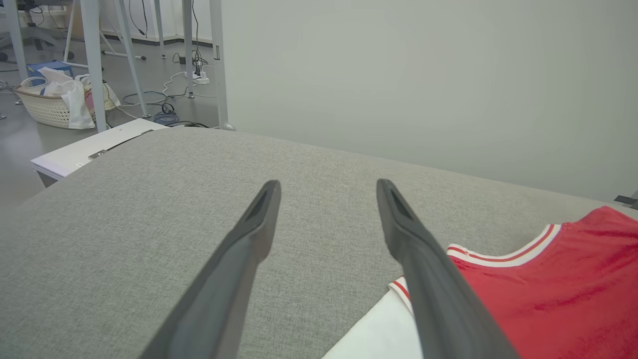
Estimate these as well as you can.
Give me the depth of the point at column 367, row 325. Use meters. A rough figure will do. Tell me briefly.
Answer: Measured from the camera, the point at column 367, row 325 is 0.19 meters away.
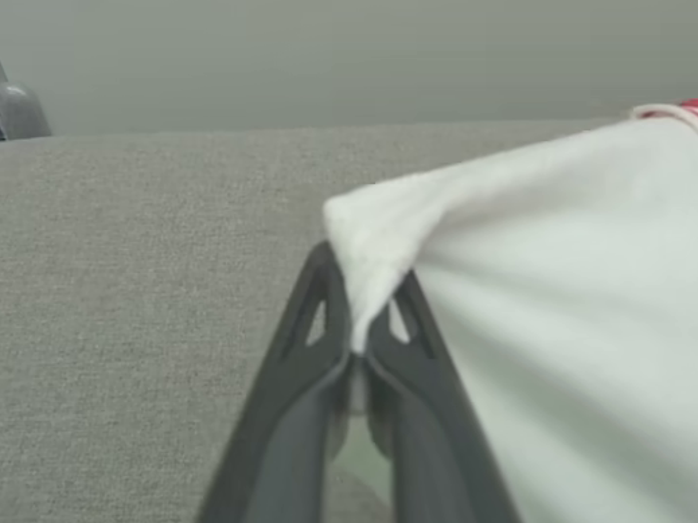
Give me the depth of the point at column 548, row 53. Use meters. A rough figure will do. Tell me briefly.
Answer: Measured from the camera, the point at column 548, row 53 is 0.60 meters away.
